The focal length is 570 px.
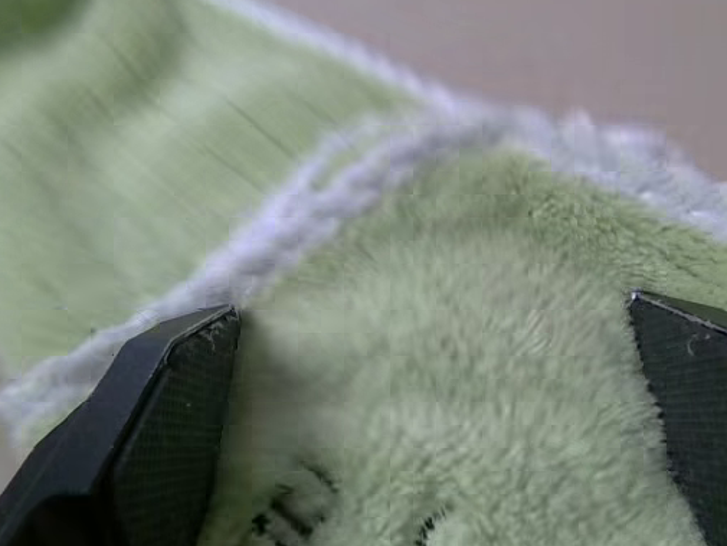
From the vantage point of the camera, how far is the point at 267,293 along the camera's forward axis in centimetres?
9.9

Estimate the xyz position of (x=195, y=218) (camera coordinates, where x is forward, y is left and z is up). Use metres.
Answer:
(0.113, 0.033, 0.011)

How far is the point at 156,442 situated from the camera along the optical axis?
6.7 cm

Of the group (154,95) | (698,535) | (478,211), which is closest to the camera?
(698,535)

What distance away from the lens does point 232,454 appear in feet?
0.291

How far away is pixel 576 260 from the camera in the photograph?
0.098 m

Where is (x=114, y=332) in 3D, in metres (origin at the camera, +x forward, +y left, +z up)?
(0.102, 0.044, -0.011)

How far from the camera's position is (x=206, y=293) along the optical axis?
102 mm

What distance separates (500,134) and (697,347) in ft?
0.174

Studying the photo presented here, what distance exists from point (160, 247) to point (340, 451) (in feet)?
0.175

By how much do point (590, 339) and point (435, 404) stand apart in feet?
0.094

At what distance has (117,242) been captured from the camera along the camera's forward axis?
11.2 centimetres

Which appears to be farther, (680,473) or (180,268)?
(180,268)

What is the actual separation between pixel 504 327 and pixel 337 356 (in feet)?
0.093

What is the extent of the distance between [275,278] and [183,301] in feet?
0.057

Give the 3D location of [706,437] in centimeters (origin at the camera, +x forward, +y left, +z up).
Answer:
(7.5, -4.7, -2.2)

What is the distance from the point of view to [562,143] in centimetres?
11.0

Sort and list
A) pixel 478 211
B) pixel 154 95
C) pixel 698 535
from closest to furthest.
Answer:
pixel 698 535 < pixel 478 211 < pixel 154 95

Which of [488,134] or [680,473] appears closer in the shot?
[680,473]

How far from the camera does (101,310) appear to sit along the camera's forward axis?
0.104 meters

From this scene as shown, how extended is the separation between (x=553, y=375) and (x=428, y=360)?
0.021 m

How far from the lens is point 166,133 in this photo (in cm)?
12.4

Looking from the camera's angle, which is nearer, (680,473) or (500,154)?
(680,473)
